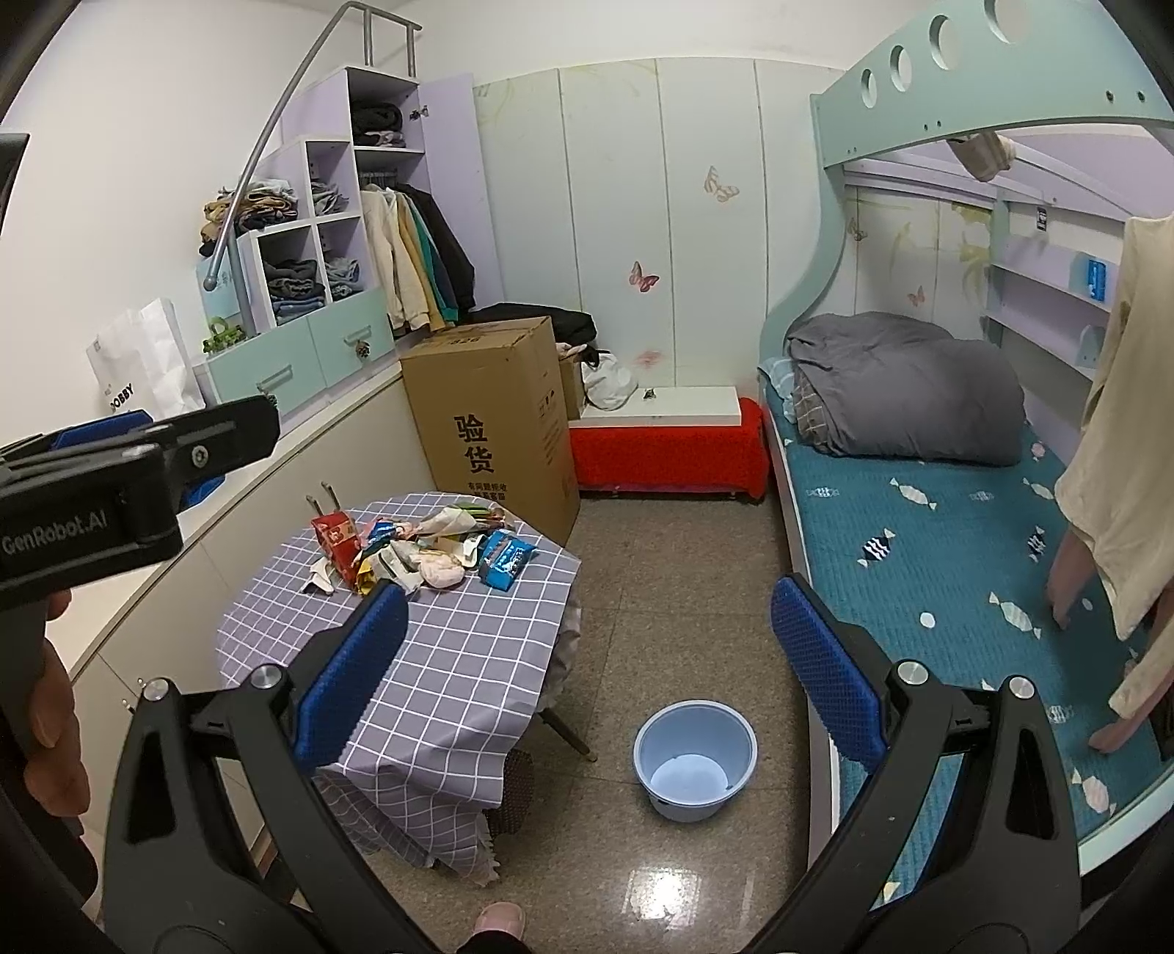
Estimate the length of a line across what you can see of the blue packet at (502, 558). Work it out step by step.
Real size ~ 8.0 cm
Endpoints: (487, 584), (516, 536)
Size in pixels = sqrt((516 - 487)**2 + (584 - 536)**2) = 56 px
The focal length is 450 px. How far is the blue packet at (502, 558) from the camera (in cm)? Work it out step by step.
Distance = focal length * real size / size in pixels = 450 * 8.0 / 56 = 64.3 cm
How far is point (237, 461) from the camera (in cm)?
9.4
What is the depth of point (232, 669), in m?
0.456
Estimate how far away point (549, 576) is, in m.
0.612
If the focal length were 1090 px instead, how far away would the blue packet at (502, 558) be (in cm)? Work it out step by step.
Distance = focal length * real size / size in pixels = 1090 * 8.0 / 56 = 155.7 cm
